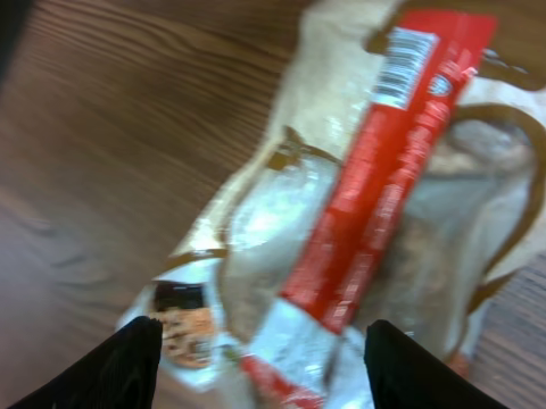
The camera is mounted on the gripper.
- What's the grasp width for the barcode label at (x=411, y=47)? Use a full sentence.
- The width of the barcode label at (x=411, y=47) is 1.4 cm.
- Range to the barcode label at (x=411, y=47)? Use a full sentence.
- The barcode label at (x=411, y=47) is at a depth of 14.2 cm.
